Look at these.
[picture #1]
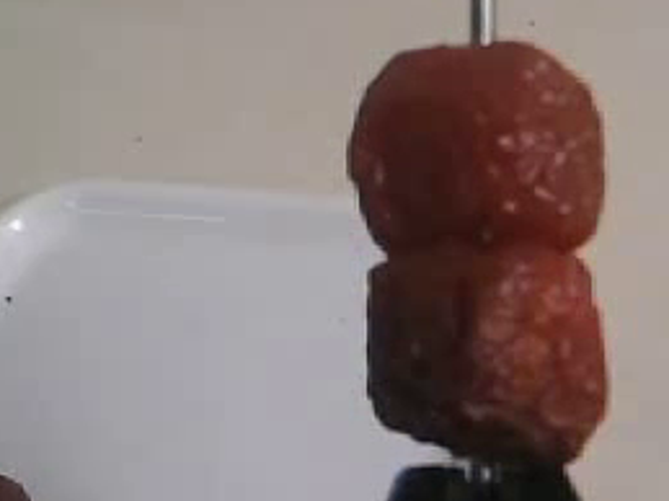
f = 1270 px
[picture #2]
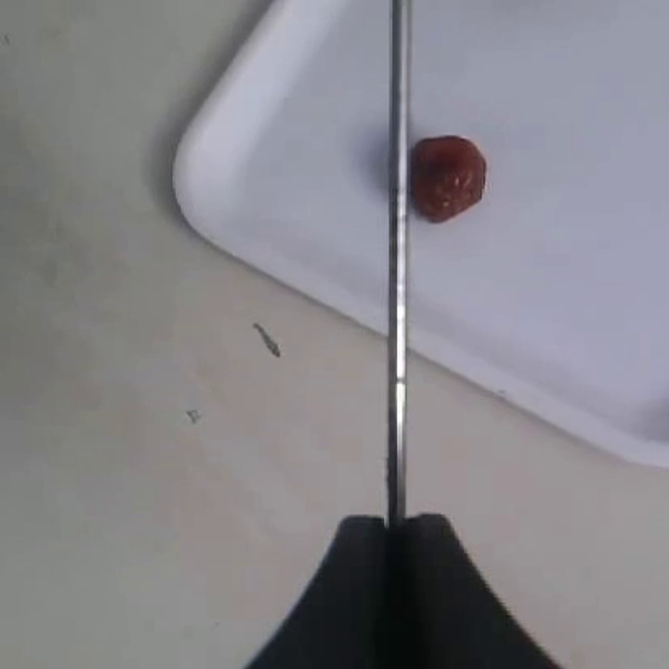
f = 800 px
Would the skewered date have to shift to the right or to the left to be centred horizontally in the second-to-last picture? Left.
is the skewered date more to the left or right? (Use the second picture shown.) Right.
